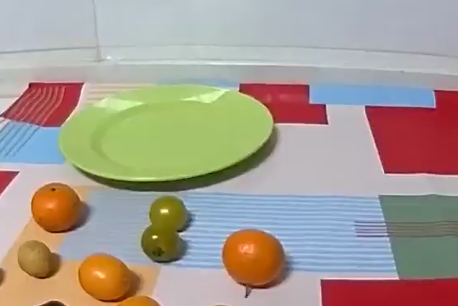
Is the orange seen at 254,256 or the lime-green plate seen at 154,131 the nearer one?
The orange
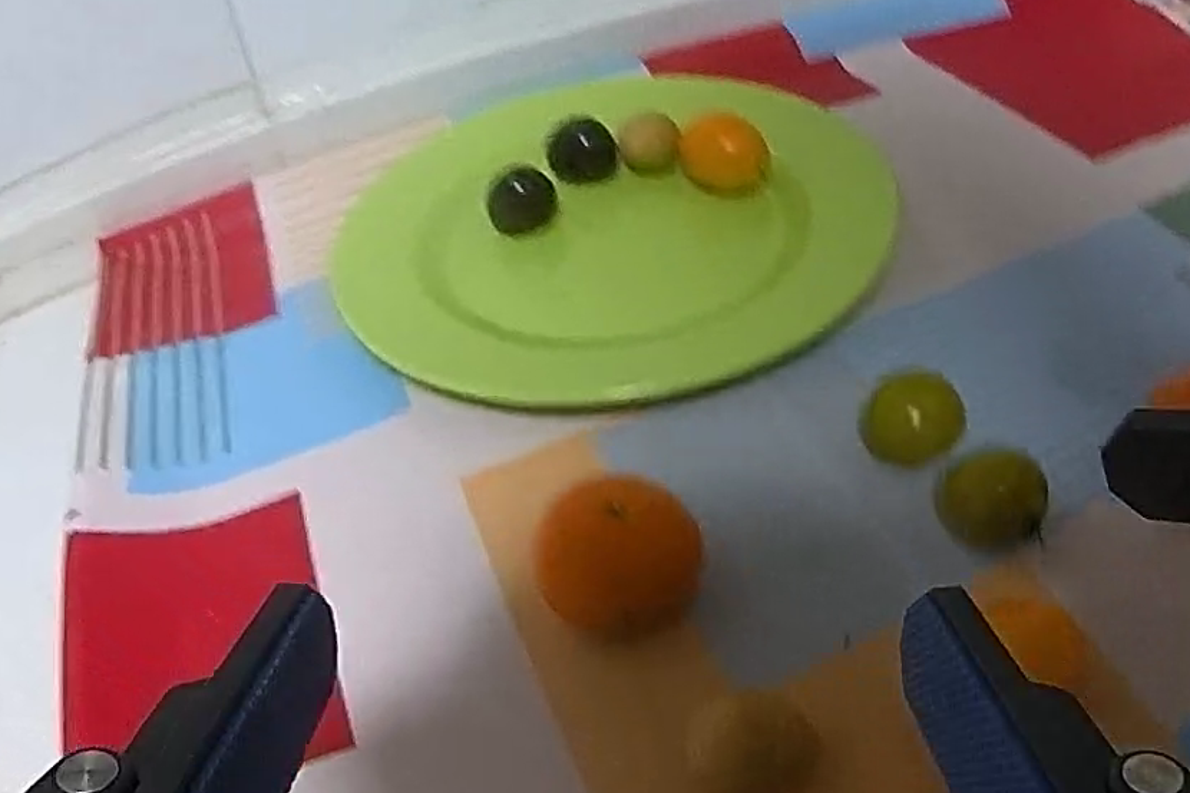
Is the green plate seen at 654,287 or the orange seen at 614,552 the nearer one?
The orange
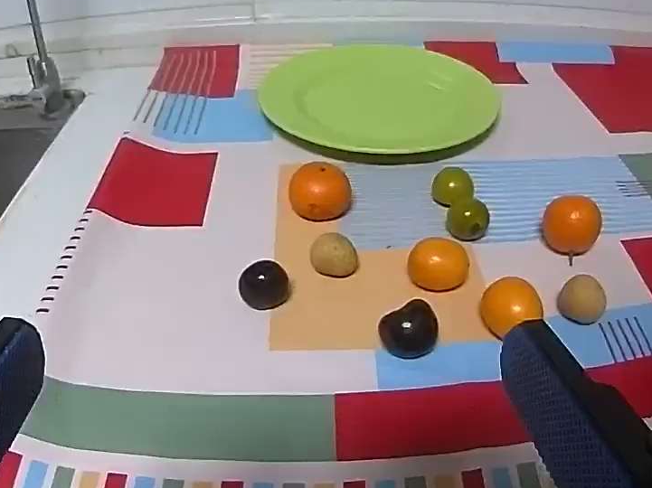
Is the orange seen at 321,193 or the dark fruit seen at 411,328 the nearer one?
The dark fruit
